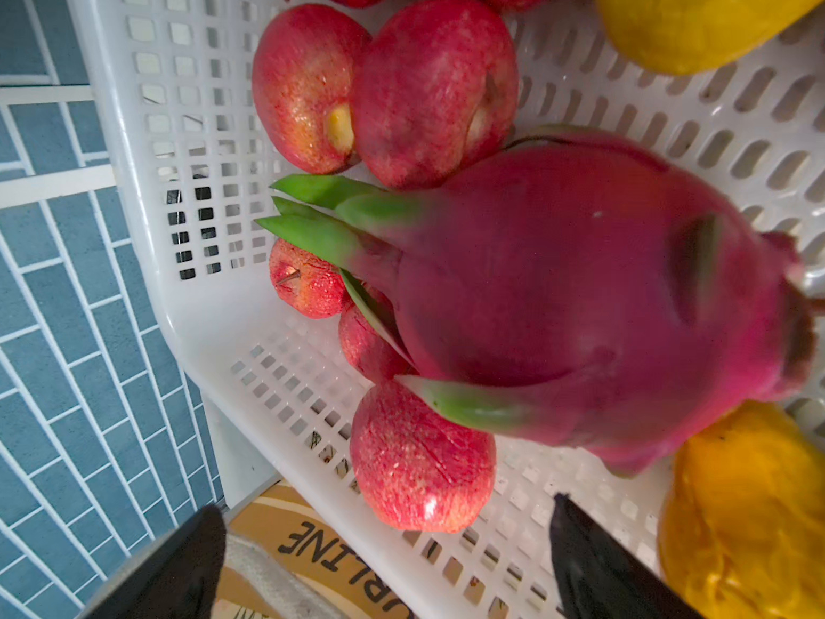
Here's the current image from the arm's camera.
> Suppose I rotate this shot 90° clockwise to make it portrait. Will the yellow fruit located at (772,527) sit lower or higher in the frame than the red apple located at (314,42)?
Lower
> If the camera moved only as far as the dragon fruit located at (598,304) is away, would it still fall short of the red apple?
Yes
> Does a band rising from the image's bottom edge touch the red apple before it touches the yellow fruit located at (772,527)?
No
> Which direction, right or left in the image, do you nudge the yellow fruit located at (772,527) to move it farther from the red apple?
Right
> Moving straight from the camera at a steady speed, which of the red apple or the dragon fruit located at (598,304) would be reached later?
The red apple
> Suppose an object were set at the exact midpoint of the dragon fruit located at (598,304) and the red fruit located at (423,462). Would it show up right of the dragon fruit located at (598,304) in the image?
No
